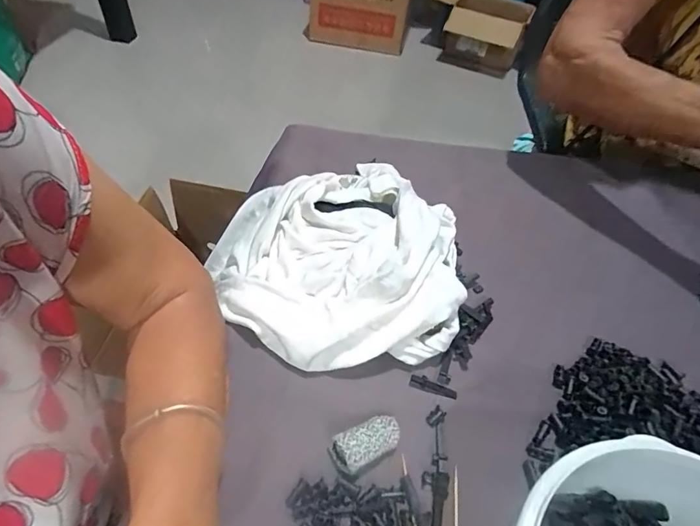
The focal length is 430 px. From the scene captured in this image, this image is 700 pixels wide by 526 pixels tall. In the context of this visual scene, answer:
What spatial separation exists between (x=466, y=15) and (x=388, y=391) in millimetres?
1784

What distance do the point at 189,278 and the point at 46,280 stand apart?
93 millimetres

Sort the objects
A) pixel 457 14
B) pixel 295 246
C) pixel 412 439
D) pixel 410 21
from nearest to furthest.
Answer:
pixel 412 439, pixel 295 246, pixel 457 14, pixel 410 21

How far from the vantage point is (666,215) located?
49.2 cm

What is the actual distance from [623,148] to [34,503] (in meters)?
0.648

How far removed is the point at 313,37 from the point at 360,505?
1946 mm

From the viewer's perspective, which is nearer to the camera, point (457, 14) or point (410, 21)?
point (457, 14)

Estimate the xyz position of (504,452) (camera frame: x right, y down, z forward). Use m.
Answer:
(0.106, 0.131, 0.299)

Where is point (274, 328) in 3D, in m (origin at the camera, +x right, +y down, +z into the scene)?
(-0.057, 0.050, 0.325)

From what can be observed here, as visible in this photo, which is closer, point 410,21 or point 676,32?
point 676,32

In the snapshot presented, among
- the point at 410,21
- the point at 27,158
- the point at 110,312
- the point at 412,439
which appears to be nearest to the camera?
the point at 27,158

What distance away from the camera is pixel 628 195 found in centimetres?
49.8

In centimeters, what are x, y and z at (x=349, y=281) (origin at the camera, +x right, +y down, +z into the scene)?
(0.0, 1.5, 34.4)

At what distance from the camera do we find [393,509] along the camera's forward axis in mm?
269

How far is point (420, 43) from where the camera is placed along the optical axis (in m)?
2.032

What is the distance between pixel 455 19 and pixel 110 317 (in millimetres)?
1848

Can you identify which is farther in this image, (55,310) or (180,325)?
(180,325)

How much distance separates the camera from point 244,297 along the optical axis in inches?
13.68

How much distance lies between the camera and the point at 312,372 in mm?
328

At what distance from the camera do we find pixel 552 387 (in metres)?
0.333

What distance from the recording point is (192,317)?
30.6 centimetres

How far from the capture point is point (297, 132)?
0.554m

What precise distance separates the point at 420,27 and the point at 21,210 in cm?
211.6
